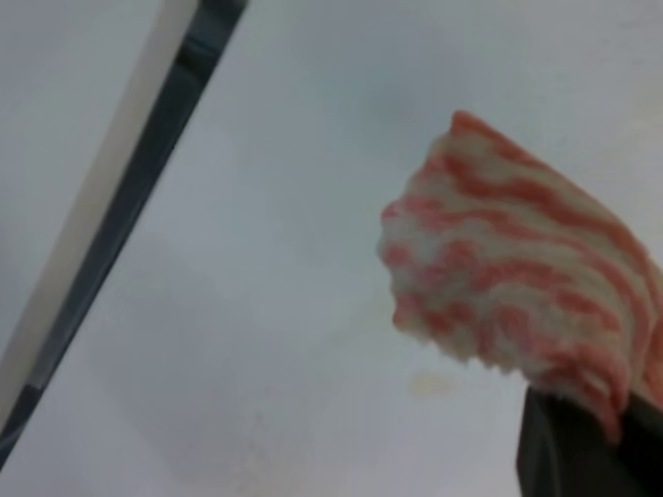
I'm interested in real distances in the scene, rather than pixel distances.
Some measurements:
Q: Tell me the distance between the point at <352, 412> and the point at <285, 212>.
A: 130mm.
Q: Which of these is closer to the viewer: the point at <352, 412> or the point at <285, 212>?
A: The point at <352, 412>.
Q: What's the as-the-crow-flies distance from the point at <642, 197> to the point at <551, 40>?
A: 97mm.
